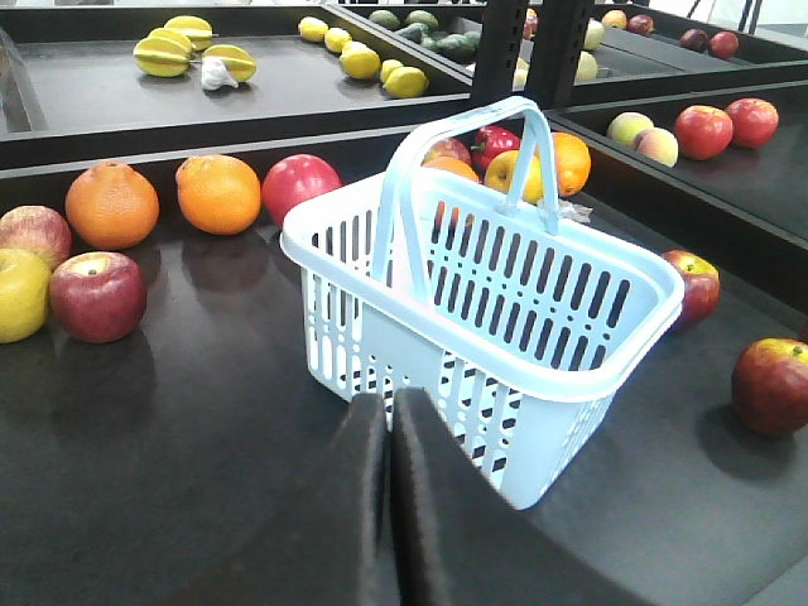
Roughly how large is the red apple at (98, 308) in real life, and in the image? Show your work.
Actual span ≈ 8.2 cm
Opposite edges: (98, 251), (98, 342)
Apparent span = 342 − 251 = 91 px
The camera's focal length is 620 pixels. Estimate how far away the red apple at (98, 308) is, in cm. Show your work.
Depth = focal length × actual span / apparent span = 620 × 8.2 / 91 = 55.9 cm
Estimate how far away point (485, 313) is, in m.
0.591
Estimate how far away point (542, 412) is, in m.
0.374
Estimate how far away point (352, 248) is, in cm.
56.5
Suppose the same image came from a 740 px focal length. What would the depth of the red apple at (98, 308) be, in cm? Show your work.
Depth = focal length × actual span / apparent span = 740 × 8.2 / 91 = 66.7 cm
